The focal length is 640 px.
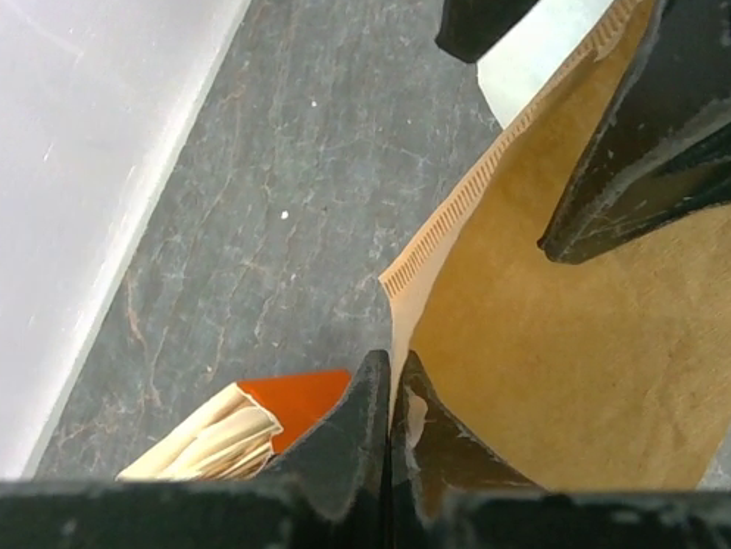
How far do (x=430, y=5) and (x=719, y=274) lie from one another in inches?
16.81

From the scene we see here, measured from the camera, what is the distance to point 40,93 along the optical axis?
0.54 metres

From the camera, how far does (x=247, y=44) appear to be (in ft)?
1.96

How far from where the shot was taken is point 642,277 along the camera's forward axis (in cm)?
13.4

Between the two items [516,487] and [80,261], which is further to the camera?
[80,261]

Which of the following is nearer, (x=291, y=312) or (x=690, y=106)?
(x=690, y=106)

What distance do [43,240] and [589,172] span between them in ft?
2.00

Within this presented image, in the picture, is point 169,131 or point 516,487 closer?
point 516,487

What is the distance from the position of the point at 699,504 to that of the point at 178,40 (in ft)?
2.11

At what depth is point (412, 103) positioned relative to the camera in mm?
500

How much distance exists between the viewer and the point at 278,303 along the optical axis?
55.1 cm

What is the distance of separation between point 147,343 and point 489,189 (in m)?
0.55

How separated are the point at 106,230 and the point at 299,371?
26.8cm

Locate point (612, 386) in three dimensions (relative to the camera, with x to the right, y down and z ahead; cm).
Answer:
(5.4, 2.4, 13.5)

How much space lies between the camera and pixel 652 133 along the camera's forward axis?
0.08 m

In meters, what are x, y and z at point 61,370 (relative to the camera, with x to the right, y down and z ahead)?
(-0.323, 0.102, 0.690)

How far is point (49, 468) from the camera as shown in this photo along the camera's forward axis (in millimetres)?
694

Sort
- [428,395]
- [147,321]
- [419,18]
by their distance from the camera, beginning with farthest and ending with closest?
[147,321], [419,18], [428,395]

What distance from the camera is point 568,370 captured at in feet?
0.45

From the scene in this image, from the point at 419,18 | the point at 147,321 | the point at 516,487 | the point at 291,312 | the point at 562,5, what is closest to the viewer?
the point at 516,487

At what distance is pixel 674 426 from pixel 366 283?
0.38 meters

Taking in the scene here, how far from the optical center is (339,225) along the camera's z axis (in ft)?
1.73

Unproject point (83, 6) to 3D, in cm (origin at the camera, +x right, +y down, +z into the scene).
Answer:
(-22.9, -21.8, 53.1)
